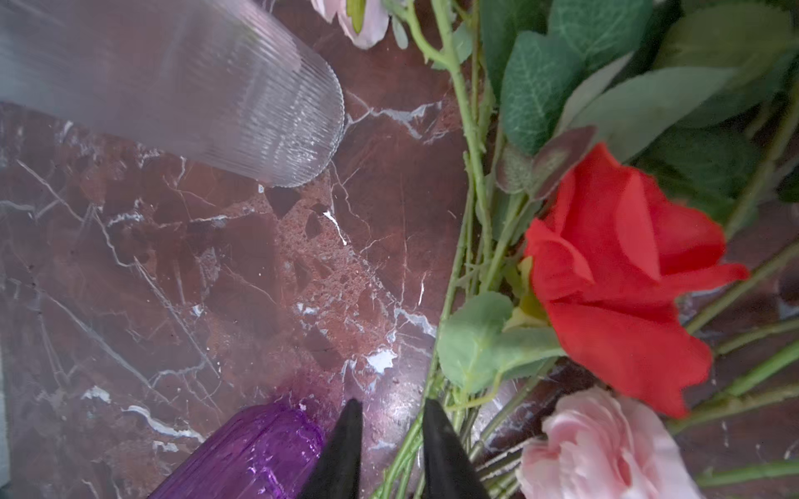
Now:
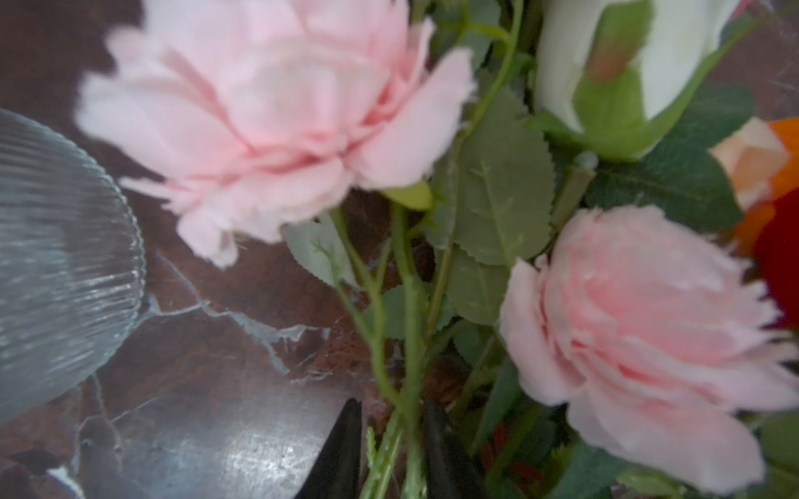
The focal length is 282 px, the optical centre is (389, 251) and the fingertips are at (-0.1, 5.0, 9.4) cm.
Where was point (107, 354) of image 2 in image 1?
[334, 150]
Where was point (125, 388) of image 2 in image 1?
[345, 165]
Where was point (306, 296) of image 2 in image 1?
[422, 86]
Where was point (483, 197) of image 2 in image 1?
out of view
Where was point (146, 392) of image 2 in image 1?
[354, 166]
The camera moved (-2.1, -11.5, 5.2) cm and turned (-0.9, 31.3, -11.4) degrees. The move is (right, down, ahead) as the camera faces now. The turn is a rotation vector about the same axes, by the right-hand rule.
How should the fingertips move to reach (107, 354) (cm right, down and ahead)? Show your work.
Same point in image 1: (334, 150)
Lens distortion: small
Corrected for the turn = (334, 150) rotated by (0.9, -31.3, 11.4) degrees = (165, 84)
Shift in y = 84 - 354 = -270 px
Pixels from centre = 84 - 251 = -167 px
Depth = (focal length · move down - pixels from centre · move ahead) / shift = (282 · (-11.5) - (-167) · 5.2) / (-270) = (-3243 - (-868.4)) / (-270) = -2374.6 / (-270) = 8.8 cm
Right of the camera ≈ -8.8 cm
Down from the camera ≈ 3.0 cm
From the fingertips = (right, down, depth) - fingertips = (-8.8, 3.0, 8.8) - (-0.1, 5.0, 9.4) = (-8.7, -2.0, -0.6) cm
Would the fingertips close on that exact spot? no
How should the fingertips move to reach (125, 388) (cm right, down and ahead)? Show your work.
Same point in image 1: (345, 165)
Lens distortion: small
Corrected for the turn = (345, 165) rotated by (0.9, -31.3, 11.4) degrees = (179, 109)
Shift in y = 109 - 388 = -279 px
Pixels from centre = 109 - 251 = -142 px
Depth = (focal length · move down - pixels from centre · move ahead) / shift = (282 · (-11.5) - (-142) · 5.2) / (-279) = (-3243 - (-738.4)) / (-279) = -2504.6 / (-279) = 9.0 cm
Right of the camera ≈ -8.4 cm
Down from the camera ≈ 4.1 cm
From the fingertips = (right, down, depth) - fingertips = (-8.4, 4.1, 9.0) - (-0.1, 5.0, 9.4) = (-8.3, -0.9, -0.4) cm
Would the fingertips close on that exact spot? no
